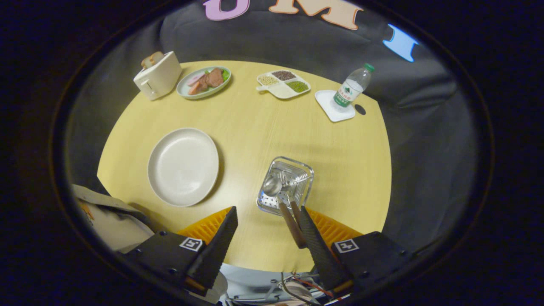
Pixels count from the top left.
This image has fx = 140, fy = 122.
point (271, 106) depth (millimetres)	396
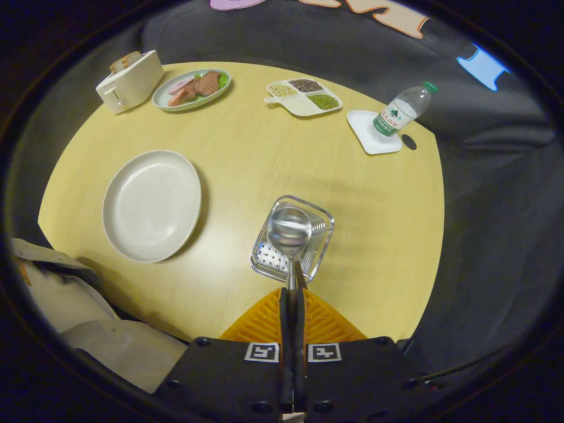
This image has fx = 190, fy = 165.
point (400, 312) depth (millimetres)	296
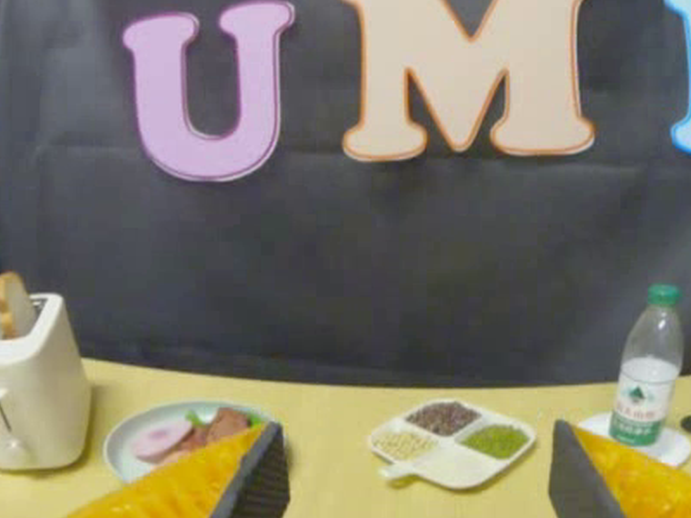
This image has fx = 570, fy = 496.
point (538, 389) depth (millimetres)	732
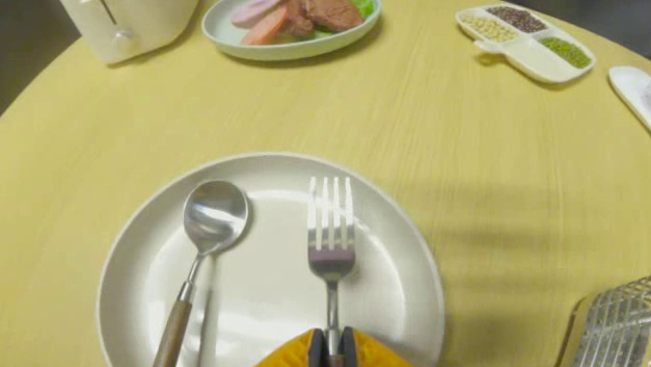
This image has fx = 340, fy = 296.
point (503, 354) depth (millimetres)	173
